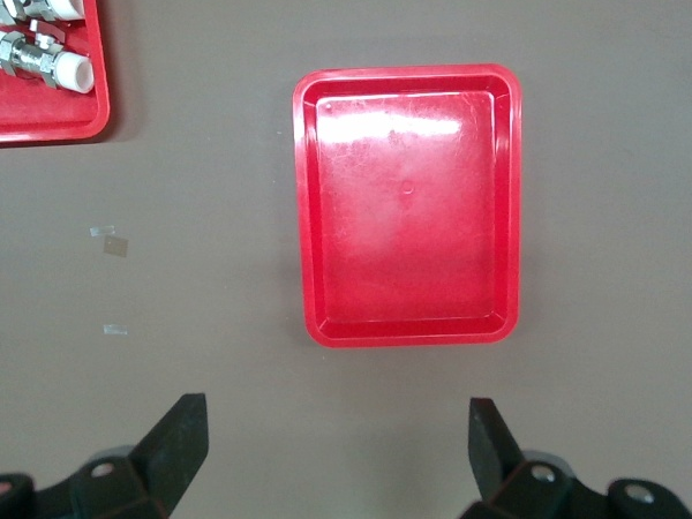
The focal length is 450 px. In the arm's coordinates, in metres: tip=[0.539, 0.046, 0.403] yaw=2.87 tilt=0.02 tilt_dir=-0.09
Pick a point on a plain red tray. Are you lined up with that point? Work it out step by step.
Plain red tray: at (408, 150)
Where the gripper would land: (366, 252)
Gap right in the picture ~ 0.055 m
Gap up in the picture ~ 0.127 m
Picture right, in the arm's axes = (cos(yaw), sin(yaw)) = (cos(2.87), sin(2.87)) = (-0.963, 0.268)
Picture up, in the arm's axes = (-sin(yaw), cos(yaw)) = (-0.268, -0.963)
Move = gap right * picture right + gap up * picture up = 0.055 * (-0.963, 0.268) + 0.127 * (-0.268, -0.963) = (-0.087, -0.108) m
Target = tip + move = (0.539, 0.046) + (-0.087, -0.108) = (0.452, -0.062) m
Length of the move = sqrt((-0.087)**2 + (-0.108)**2) = 0.139 m
Lined up (within 0.02 m)? 0.139 >= 0.02, so no
